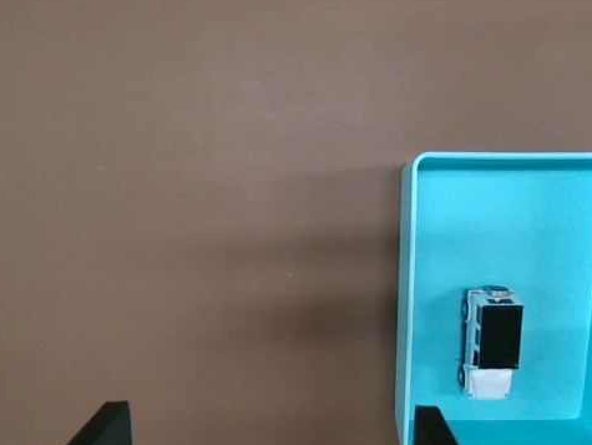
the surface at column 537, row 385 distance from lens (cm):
55
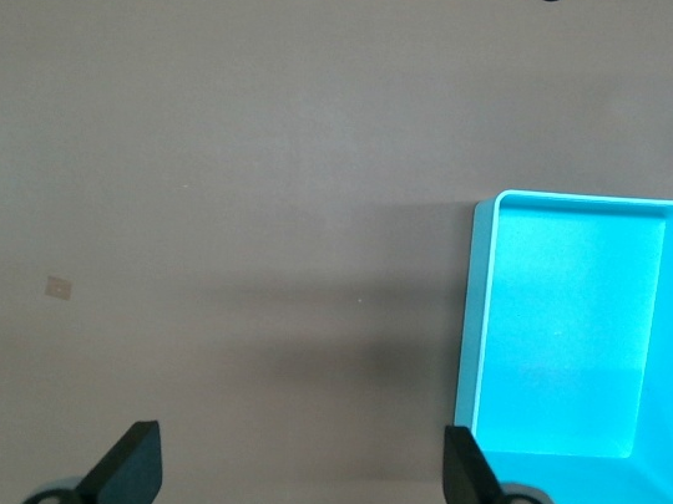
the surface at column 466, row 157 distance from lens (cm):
54
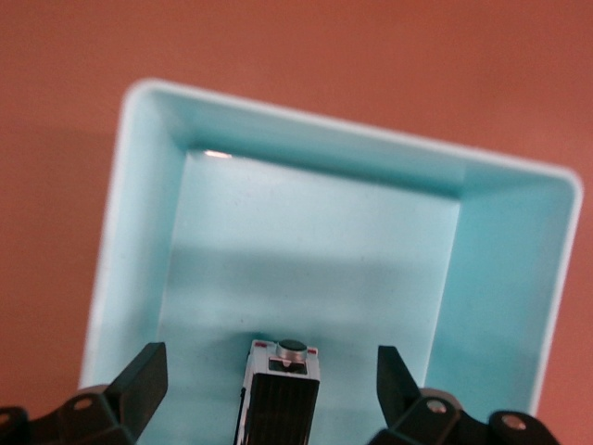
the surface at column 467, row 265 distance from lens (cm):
27
